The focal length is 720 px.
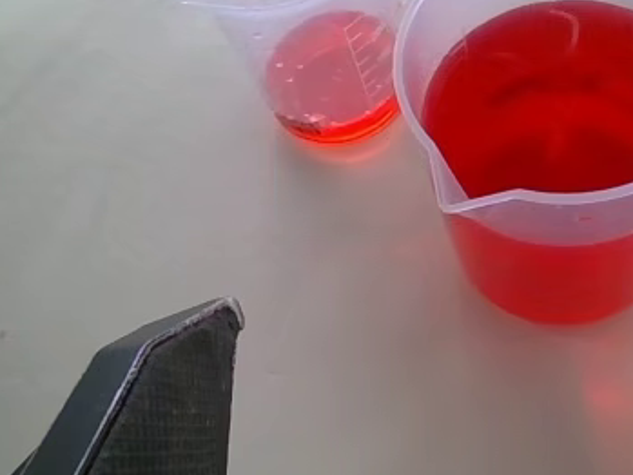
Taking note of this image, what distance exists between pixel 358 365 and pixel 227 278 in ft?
0.22

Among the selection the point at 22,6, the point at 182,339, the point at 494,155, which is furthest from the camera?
the point at 22,6

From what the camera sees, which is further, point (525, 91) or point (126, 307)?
point (126, 307)

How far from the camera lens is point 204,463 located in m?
0.09

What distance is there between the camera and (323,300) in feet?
0.89

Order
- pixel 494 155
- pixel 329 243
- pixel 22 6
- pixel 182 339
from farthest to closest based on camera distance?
pixel 22 6 → pixel 329 243 → pixel 494 155 → pixel 182 339

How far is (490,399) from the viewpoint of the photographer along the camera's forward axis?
9.31 inches

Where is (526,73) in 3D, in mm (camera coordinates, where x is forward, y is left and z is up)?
(217, -65, 51)

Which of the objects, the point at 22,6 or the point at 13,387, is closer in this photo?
the point at 13,387

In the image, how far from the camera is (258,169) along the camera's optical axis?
0.31 meters

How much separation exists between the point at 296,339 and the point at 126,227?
0.10 meters

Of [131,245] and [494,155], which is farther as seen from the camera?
[131,245]

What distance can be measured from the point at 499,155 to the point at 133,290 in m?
0.16

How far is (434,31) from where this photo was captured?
0.20m

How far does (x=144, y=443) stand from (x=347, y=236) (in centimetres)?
21.2

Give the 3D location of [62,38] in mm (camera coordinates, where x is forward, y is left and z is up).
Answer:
(377, 124, 98)

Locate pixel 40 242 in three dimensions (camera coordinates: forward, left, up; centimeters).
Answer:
(32.1, 11.5, -0.2)

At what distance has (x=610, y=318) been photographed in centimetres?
23.8

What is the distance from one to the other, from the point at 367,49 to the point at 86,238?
0.465 feet

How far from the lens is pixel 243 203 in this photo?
0.991 ft

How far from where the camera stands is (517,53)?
21.6cm

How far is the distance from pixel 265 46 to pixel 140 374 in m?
0.21

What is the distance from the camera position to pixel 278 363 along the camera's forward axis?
26.3cm
